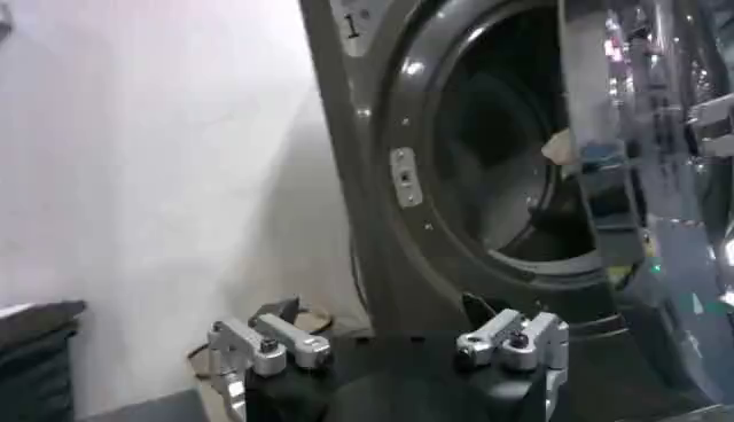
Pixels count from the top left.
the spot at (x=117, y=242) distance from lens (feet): 4.3
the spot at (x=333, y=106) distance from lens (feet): 1.9
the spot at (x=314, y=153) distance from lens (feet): 4.5
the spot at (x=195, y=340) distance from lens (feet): 4.4
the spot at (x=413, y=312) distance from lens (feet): 1.9
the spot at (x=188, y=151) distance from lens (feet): 4.3
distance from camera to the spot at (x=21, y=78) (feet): 4.2
